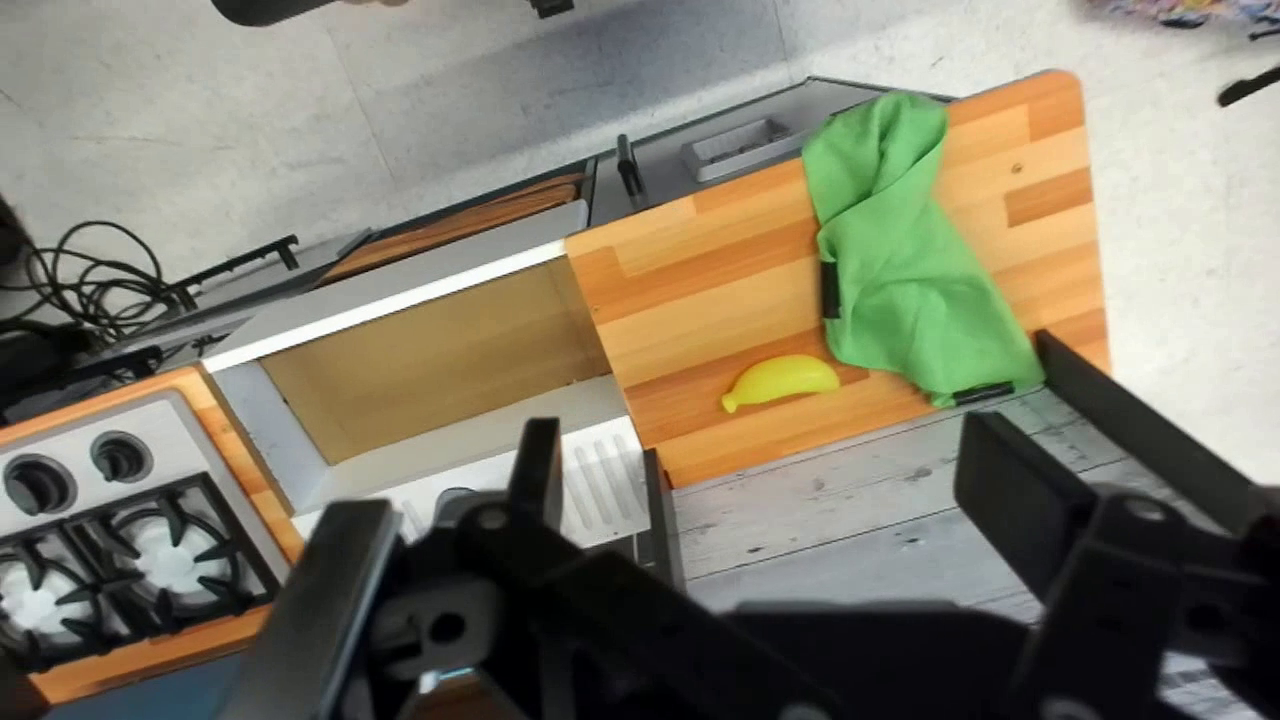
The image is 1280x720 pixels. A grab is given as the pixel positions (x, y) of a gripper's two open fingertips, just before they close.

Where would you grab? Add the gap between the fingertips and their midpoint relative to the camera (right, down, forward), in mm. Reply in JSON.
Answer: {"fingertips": [[779, 335], [791, 406]], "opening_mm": 66, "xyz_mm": [120, 10, 600]}

